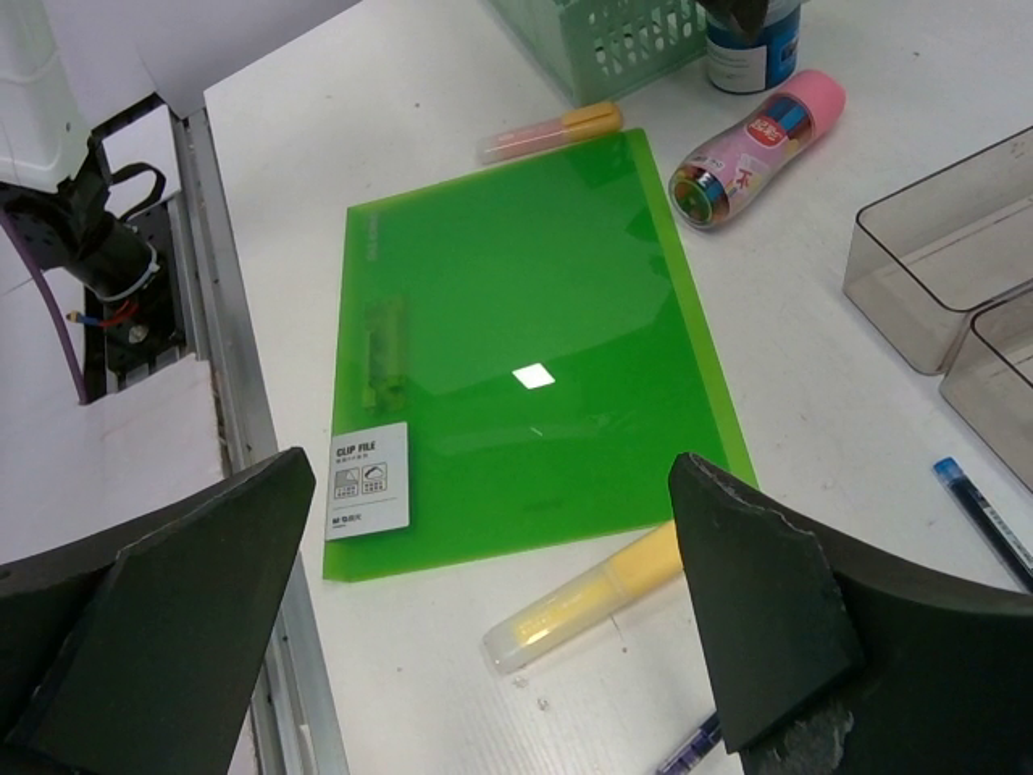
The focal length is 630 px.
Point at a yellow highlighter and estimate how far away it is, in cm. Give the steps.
Pixel: (589, 603)
Endpoints: (574, 579), (599, 620)
Size in pixels = sqrt((599 - 574)^2 + (620 - 579)^2) = 48 px
Real size ≈ 2.3 cm
Distance from the camera = focal length * real size / size in pixels = 630 * 2.3 / 48 = 30.2 cm
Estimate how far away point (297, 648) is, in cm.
36.6
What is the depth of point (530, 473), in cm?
37.0
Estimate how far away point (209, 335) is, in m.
0.533
